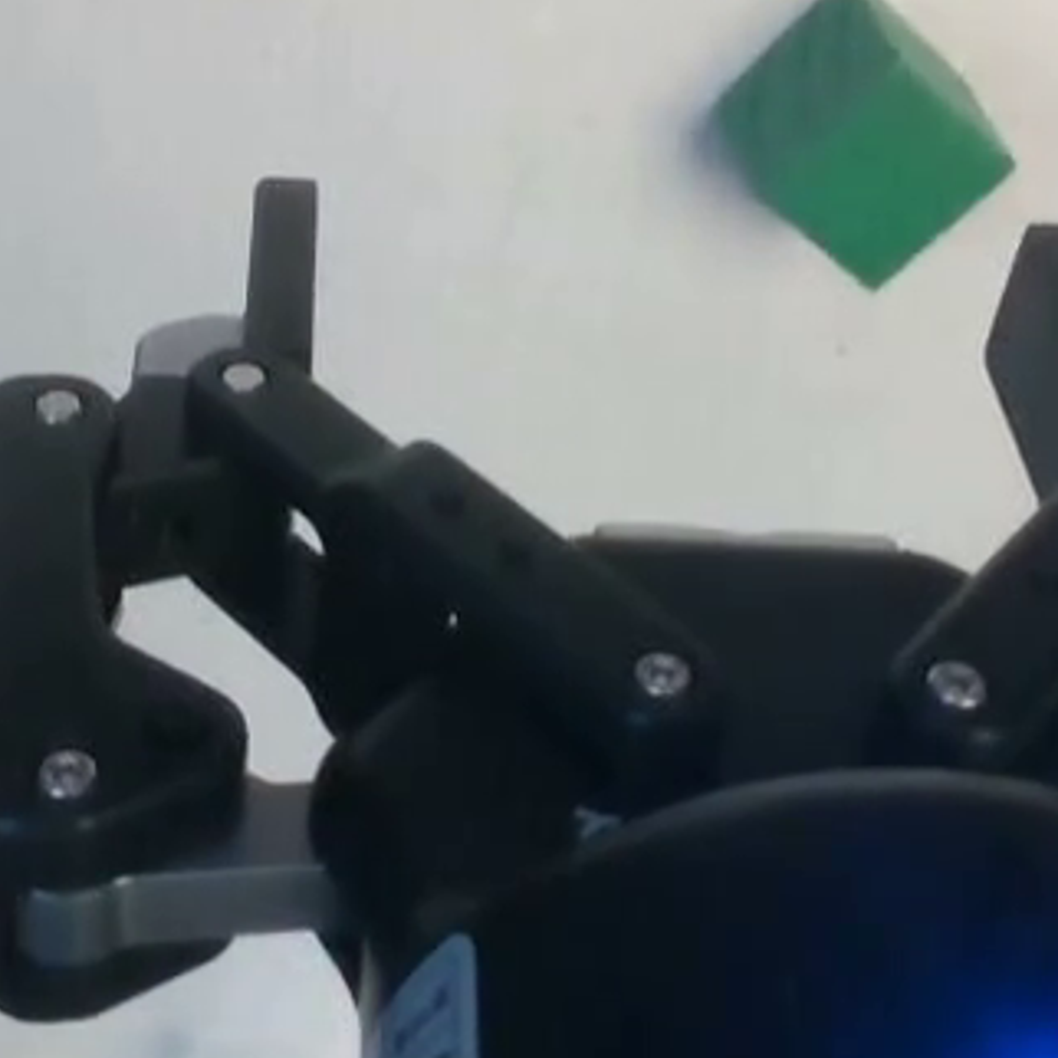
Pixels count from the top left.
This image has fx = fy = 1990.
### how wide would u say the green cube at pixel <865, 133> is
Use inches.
It measures about 2.8 inches.

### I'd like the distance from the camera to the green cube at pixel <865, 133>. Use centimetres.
50.4 centimetres, roughly.

